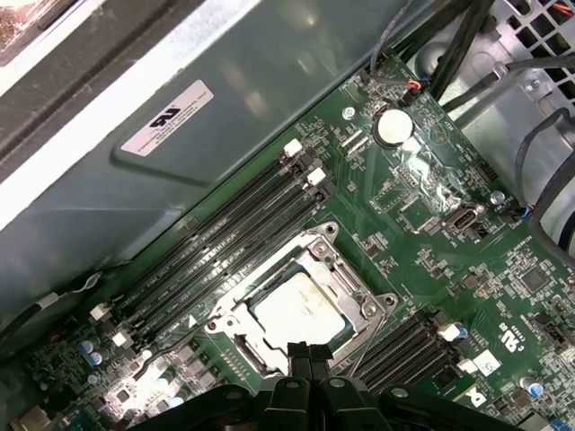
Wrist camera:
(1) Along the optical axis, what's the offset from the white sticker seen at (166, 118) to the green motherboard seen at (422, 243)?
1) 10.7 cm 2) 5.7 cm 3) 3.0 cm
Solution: 1
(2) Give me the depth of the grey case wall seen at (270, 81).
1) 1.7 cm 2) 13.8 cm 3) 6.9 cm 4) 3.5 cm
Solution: 2
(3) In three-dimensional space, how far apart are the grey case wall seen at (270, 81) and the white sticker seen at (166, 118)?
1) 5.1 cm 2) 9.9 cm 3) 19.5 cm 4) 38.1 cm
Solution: 1
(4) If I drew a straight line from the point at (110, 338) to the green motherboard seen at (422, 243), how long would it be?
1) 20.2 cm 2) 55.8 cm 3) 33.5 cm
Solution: 1
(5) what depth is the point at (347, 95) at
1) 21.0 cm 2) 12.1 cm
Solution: 1
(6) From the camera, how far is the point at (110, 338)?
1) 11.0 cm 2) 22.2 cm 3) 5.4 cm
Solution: 2
